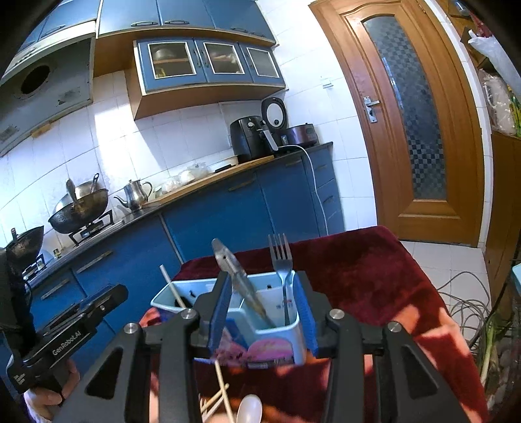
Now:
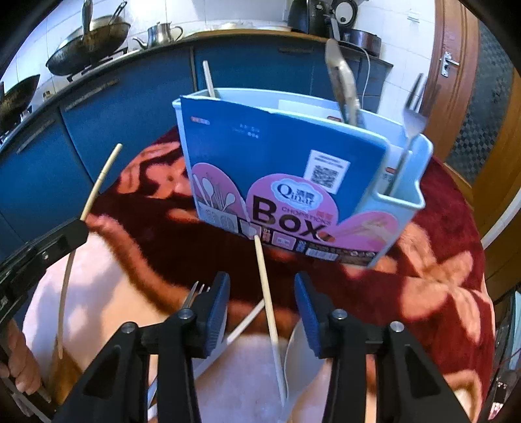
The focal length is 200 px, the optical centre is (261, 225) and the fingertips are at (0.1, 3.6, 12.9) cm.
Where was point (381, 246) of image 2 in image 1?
[289, 352]
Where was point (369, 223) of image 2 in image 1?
[264, 345]
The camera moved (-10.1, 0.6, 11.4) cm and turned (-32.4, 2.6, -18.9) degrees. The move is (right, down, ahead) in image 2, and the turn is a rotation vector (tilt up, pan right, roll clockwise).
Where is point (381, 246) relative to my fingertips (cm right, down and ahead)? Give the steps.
Match in image 1: (289, 352)
Lens distortion: too large to triangulate
Estimated depth: about 13.5 cm
Right of the camera: about 9.3 cm
Down from the camera: about 1.6 cm
From the fingertips = (right, down, depth) - fingertips = (9.3, 1.6, 13.5) - (0.1, 3.6, 12.9) = (9.2, -2.0, 0.6) cm
Is that point where the fingertips would close? no
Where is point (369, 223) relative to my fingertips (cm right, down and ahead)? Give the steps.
Match in image 1: (264, 345)
Lens distortion: too large to triangulate
Estimated depth: about 11.8 cm
Right of the camera: about 7.1 cm
Down from the camera: about -0.2 cm
From the fingertips = (right, down, depth) - fingertips = (7.1, -0.2, 11.8) - (0.1, 3.6, 12.9) = (7.0, -3.8, -1.1) cm
Is that point where the fingertips would close? no
